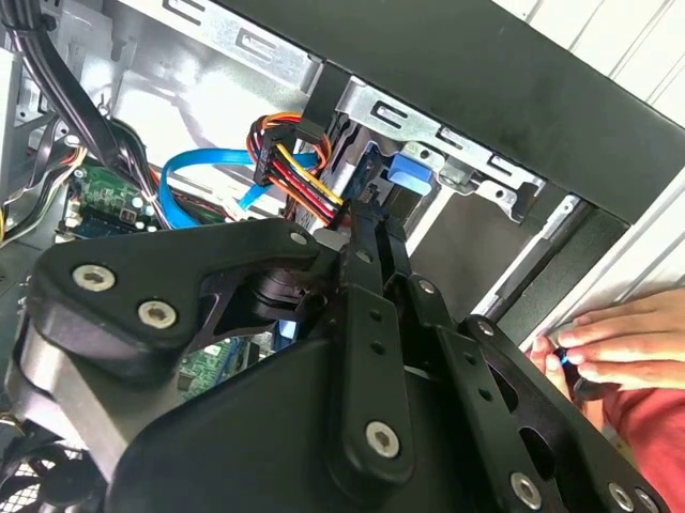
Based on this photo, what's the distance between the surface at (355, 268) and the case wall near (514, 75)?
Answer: roughly 81 millimeters
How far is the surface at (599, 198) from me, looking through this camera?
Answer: roughly 155 millimeters
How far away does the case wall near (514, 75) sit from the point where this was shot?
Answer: roughly 132 millimeters
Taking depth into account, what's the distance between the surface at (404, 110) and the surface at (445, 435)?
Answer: roughly 103 millimeters
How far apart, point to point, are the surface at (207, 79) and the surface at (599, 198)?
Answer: roughly 251 millimeters
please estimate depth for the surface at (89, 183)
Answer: roughly 307 millimeters
